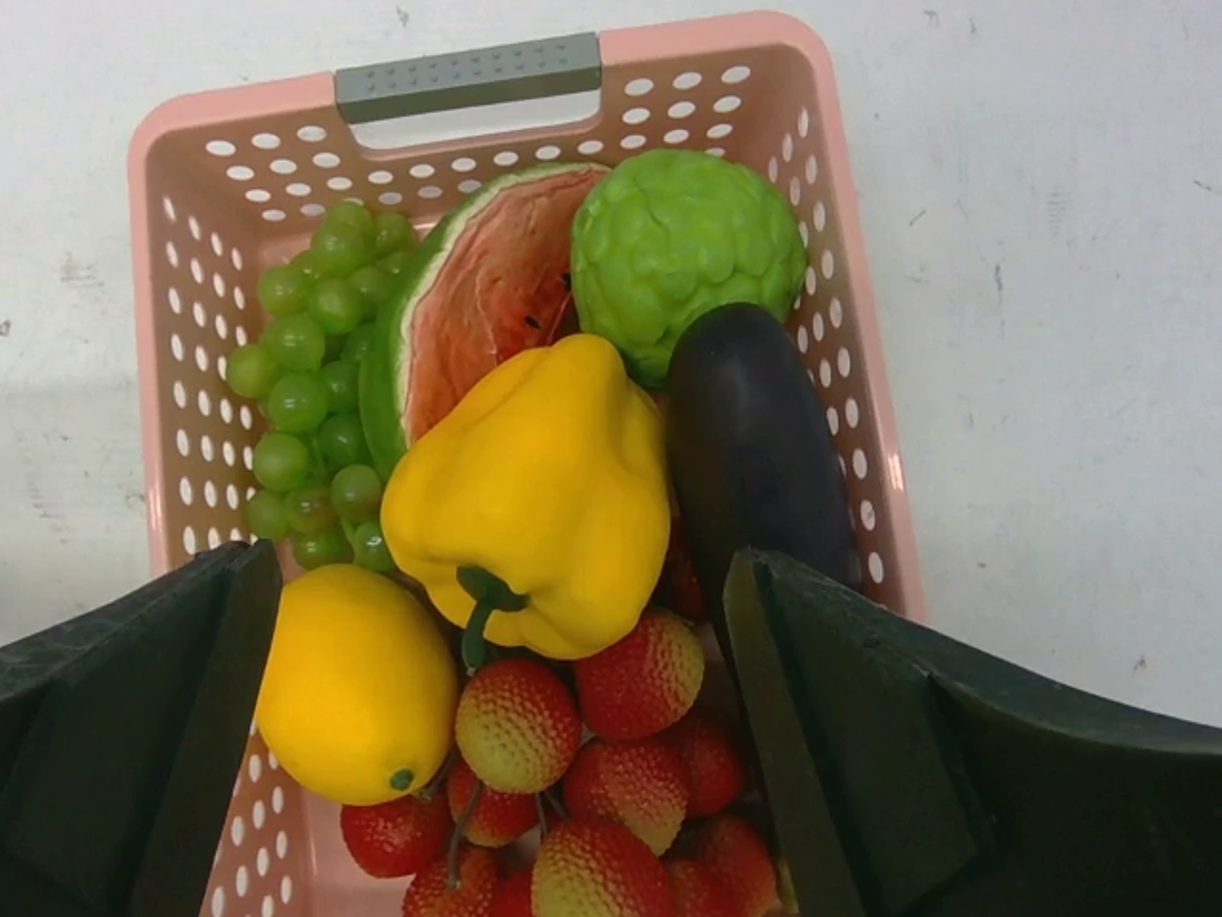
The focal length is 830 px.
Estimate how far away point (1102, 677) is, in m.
0.29
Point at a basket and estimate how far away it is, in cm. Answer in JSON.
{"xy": [709, 85], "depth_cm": 25.8}
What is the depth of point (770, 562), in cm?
12.9
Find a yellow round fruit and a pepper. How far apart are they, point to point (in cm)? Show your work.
Yellow round fruit: at (361, 682), depth: about 23.3 cm
Pepper: at (524, 505), depth: about 19.7 cm
Gap across the image: about 6.9 cm
Depth gap = 23.3 - 19.7 = 3.6 cm
Straight-line distance = sqrt(gap across the image^2 + depth gap^2) = sqrt(6.9^2 + 3.6^2) = 7.8 cm
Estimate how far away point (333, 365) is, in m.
0.28
